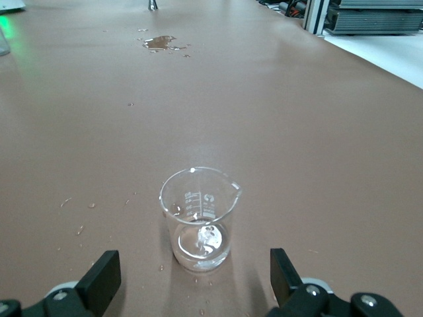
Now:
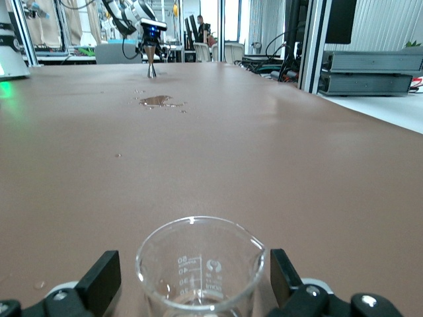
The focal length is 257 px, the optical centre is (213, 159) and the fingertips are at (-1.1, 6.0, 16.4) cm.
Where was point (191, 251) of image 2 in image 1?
[193, 189]
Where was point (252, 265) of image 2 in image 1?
[232, 198]
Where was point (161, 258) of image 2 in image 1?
[174, 194]
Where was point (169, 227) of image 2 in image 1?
[178, 175]
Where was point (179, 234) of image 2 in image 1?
[185, 179]
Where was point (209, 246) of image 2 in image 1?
[205, 186]
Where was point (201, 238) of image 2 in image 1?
[199, 181]
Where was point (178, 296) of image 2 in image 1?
[186, 216]
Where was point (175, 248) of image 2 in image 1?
[182, 187]
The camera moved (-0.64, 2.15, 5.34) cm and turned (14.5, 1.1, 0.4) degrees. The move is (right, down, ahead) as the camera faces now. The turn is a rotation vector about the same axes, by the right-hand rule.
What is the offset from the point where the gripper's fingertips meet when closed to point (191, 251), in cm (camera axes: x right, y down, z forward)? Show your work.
In image 1: (193, 189)
Lens distortion: small
Corrected for the turn = (193, 189) rotated by (-14.5, -1.1, -0.4) degrees = (187, 259)
Parallax in y = 259 − 251 = 8 px, too small to triangulate
Depth by eye ≈ 17.4 cm
Right of the camera = (x − centre x) × depth / focal length = (191 − 213) × 17.4 / 257 = -1.5 cm
Down from the camera = (y − centre y) × depth / focal length = (251 − 159) × 17.4 / 257 = 6.2 cm
From the fingertips = (right, down, depth) − fingertips = (-1.5, 6.2, 17.4) − (-1.1, 6.0, 16.4) = (-0.4, 0.2, 1.0) cm
Between the fingers? maybe
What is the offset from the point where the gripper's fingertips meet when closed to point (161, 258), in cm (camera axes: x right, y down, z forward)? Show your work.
In image 1: (174, 194)
Lens distortion: small
Corrected for the turn = (174, 194) rotated by (-14.5, -1.1, -0.4) degrees = (166, 265)
Parallax in y = 265 − 258 = 7 px, too small to triangulate
Depth by eye ≈ 16.8 cm
Right of the camera = (x − centre x) × depth / focal length = (161 − 213) × 16.8 / 257 = -3.4 cm
Down from the camera = (y − centre y) × depth / focal length = (258 − 159) × 16.8 / 257 = 6.5 cm
From the fingertips = (right, down, depth) − fingertips = (-3.4, 6.5, 16.8) − (-1.1, 6.0, 16.4) = (-2.3, 0.5, 0.4) cm
Between the fingers? maybe
